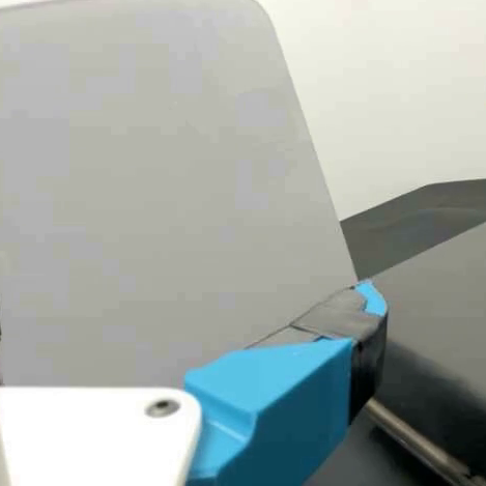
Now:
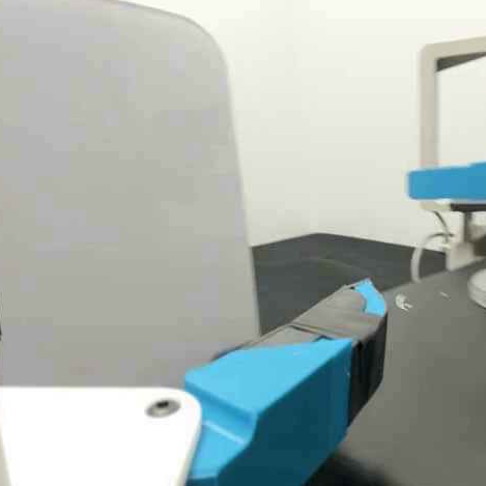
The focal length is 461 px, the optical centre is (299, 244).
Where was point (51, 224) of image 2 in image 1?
[143, 212]
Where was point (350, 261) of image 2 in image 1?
[466, 204]
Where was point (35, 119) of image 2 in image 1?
[109, 121]
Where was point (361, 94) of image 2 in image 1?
[447, 22]
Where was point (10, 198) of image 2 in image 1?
[104, 195]
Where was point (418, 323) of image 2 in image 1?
out of view
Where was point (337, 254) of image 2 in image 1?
[451, 200]
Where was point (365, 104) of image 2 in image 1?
[453, 31]
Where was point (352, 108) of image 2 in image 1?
[440, 40]
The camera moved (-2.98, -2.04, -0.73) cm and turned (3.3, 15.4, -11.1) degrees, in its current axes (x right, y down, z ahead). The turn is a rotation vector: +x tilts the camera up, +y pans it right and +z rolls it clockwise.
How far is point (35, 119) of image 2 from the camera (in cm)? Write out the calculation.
In image 1: (109, 121)
Lens distortion: too large to triangulate
Depth by eye: about 27.3 cm
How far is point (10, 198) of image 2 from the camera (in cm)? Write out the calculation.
In image 1: (104, 195)
Lens distortion: too large to triangulate
Depth by eye: about 26.8 cm
